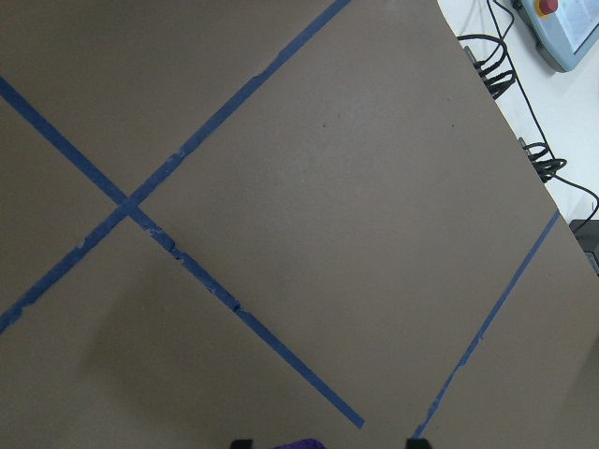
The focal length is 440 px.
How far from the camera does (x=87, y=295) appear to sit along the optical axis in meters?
0.332

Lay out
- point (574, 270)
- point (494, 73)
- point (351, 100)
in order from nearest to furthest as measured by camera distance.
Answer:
point (351, 100), point (574, 270), point (494, 73)

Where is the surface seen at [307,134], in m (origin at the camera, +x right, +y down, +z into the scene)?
(0.007, -0.090, 0.420)

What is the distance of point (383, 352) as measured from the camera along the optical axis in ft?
1.533

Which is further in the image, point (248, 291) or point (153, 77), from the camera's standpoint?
point (248, 291)

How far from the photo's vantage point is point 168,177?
1.180 feet

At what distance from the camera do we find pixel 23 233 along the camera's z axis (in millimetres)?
312

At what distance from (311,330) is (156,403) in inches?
5.98

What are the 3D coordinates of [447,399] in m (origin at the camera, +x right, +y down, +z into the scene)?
(0.174, 0.204, 0.513)

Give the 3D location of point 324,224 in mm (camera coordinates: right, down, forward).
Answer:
(24, -3, 430)

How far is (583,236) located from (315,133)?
0.593 metres

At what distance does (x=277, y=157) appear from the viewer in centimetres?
40.6

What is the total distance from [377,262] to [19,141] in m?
0.336

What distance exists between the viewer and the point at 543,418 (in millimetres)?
601

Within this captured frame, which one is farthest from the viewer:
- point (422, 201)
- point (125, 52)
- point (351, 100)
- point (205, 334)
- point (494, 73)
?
point (494, 73)

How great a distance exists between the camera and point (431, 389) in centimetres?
50.1

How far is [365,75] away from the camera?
1.480 feet

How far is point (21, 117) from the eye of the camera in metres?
0.311

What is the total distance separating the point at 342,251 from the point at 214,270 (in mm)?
133

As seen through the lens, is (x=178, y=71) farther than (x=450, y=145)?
No

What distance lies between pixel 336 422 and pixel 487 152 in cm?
36.4

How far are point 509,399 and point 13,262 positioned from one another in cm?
57.8

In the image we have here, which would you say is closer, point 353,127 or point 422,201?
point 353,127
